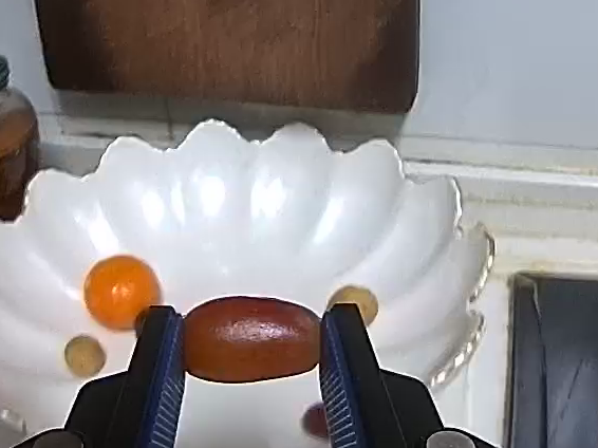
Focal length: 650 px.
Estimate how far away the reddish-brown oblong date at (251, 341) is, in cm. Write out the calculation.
Actual span ~ 1.7 cm
Endpoints: (251, 297), (251, 383)
Span in the image = 383 - 297 = 86 px
Depth = focal length * actual span / span in the image = 650 * 1.7 / 86 = 12.8 cm
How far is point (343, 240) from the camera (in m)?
0.41
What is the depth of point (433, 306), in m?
0.33
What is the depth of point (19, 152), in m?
0.39
